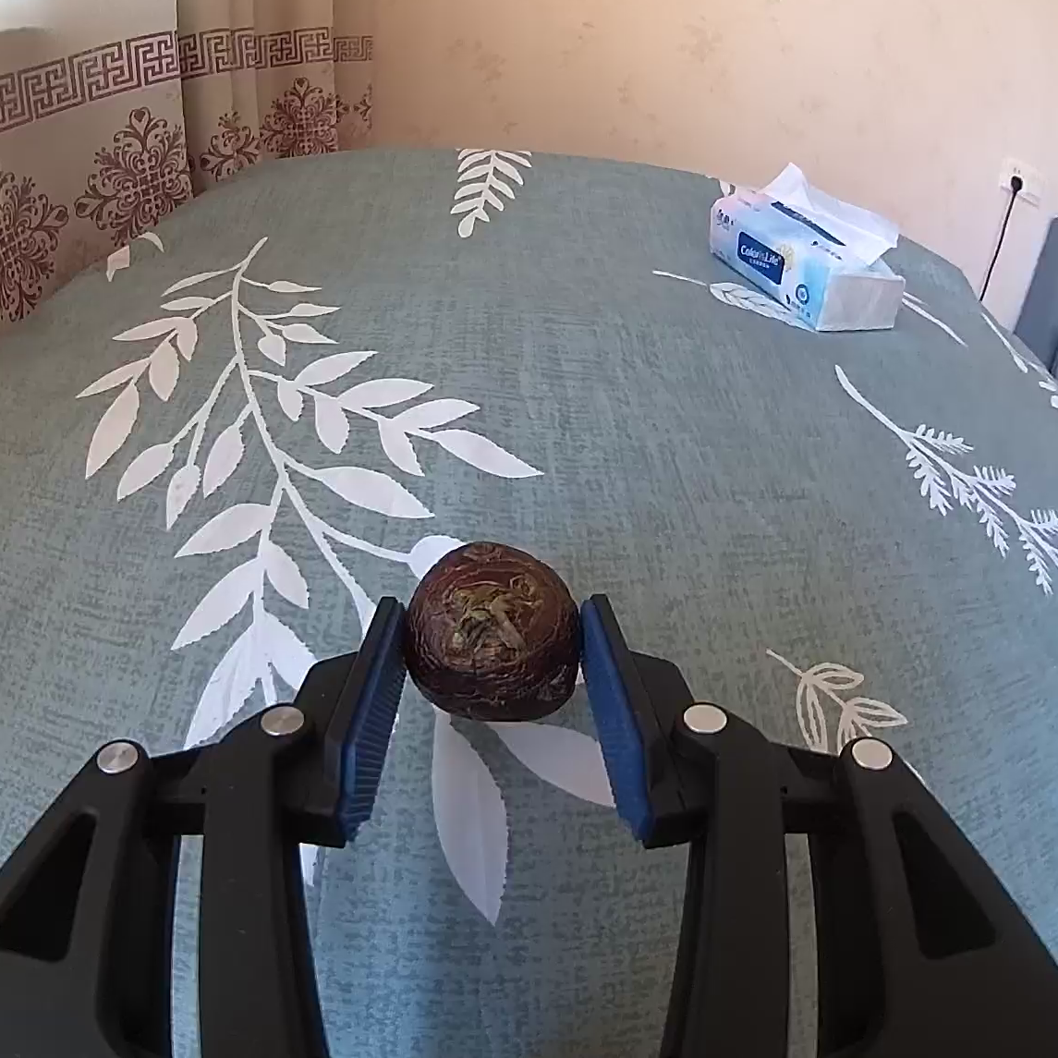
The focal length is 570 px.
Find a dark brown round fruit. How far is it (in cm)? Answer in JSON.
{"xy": [491, 617], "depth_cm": 10.9}
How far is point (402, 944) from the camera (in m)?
0.090
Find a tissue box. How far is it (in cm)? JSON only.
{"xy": [768, 242], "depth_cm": 31.9}
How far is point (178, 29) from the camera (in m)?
0.359
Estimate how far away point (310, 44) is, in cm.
55.6
